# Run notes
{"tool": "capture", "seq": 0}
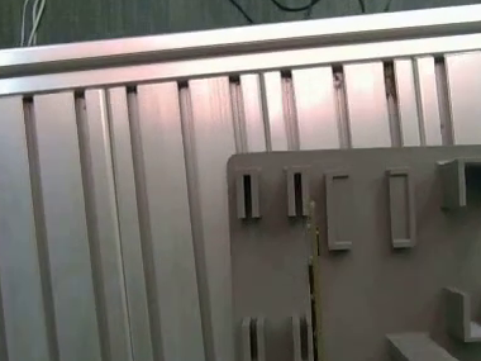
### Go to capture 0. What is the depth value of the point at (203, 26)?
The z-distance from the camera to the point at (203, 26) is 50.0 in.

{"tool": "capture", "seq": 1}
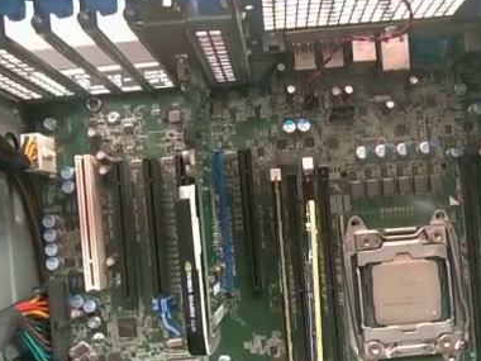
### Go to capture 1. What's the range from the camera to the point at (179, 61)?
Relative to the camera, the point at (179, 61) sits at a depth of 10.6 in.

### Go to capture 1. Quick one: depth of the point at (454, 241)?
In camera coordinates, the point at (454, 241) has a depth of 12.3 in.

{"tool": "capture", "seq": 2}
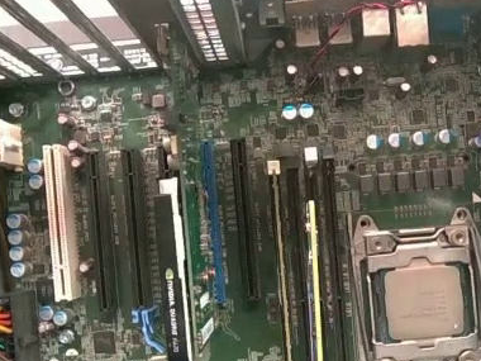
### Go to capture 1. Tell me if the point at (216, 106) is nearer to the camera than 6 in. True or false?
False.

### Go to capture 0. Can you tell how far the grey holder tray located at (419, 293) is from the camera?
The grey holder tray located at (419, 293) sits 14.2 in from the camera.

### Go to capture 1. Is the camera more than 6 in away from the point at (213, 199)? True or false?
True.

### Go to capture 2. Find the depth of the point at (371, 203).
Looking through the camera, the point at (371, 203) is about 11.1 in away.

